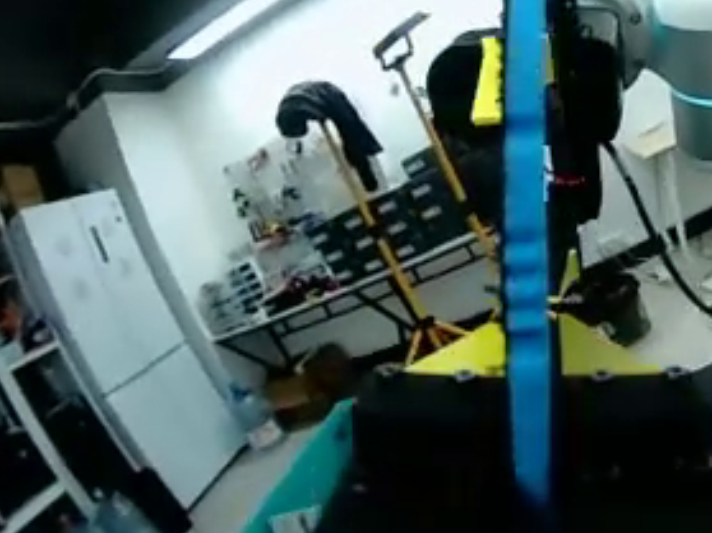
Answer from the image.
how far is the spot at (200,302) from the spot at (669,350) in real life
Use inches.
111.2 inches
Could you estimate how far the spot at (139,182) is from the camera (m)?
3.468 meters
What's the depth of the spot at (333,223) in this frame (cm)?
304.3 centimeters
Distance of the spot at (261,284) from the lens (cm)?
364.6 centimeters
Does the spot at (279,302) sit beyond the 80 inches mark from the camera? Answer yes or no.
Yes
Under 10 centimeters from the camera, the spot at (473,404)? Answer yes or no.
Yes
